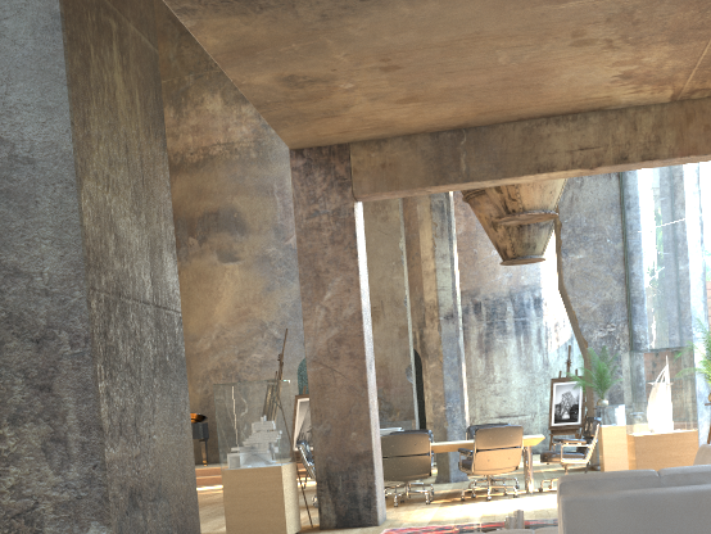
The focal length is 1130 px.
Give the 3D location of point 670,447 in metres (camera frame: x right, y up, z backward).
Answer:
(3.06, -1.73, -10.94)

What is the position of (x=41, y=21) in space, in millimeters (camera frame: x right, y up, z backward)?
(-1059, 812, -3994)

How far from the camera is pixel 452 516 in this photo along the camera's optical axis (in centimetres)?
1165

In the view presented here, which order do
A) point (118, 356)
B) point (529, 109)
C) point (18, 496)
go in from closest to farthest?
point (18, 496) → point (118, 356) → point (529, 109)

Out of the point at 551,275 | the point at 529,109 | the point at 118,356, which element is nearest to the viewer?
the point at 118,356

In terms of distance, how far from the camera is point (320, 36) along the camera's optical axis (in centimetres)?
855

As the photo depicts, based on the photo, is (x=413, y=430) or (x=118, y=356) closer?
(x=118, y=356)

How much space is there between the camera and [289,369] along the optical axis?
25.5 metres

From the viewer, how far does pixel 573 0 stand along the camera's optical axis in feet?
27.4

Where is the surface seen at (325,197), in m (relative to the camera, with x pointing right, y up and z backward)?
(-0.31, 0.68, -11.70)

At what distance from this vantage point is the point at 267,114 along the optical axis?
10.4 m

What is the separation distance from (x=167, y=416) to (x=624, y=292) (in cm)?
1384

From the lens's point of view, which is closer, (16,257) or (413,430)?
(16,257)

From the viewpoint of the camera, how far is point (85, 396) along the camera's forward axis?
3.83 meters

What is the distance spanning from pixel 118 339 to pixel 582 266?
14221 mm

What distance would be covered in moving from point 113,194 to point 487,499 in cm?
979

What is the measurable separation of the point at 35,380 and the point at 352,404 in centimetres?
770

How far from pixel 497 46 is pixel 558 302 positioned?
16.4 metres

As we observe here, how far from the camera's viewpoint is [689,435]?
1093cm

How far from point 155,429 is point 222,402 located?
36314 mm

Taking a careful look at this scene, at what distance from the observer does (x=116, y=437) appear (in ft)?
12.9

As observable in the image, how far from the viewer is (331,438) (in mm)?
11391

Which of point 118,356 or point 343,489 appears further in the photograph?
point 343,489
